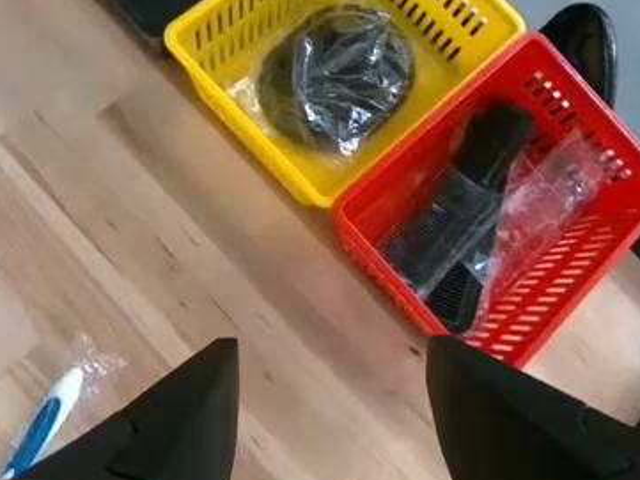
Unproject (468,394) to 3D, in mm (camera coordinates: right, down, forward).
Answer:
(22, 23, 87)

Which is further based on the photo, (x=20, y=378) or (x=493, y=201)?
(x=493, y=201)

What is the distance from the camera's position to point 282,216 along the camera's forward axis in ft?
1.03

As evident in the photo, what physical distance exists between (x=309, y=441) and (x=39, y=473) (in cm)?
25.1

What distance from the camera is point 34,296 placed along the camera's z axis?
276mm

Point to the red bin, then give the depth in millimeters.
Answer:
[511,206], 322 millimeters

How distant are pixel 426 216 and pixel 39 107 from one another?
0.705ft

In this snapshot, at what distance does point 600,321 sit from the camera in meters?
0.34

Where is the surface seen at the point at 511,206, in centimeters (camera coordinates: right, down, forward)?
(10.5, -1.8, 32.2)

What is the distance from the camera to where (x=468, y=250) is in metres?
0.31

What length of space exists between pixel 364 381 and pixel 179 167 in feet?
0.50

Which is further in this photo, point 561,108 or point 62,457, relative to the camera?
point 561,108

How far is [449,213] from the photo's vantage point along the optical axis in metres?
0.31

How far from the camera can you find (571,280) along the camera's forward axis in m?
0.29

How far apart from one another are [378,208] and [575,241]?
0.11m

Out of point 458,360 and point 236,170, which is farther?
point 236,170

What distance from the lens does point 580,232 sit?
32.9 cm

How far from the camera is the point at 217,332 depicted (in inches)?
11.56
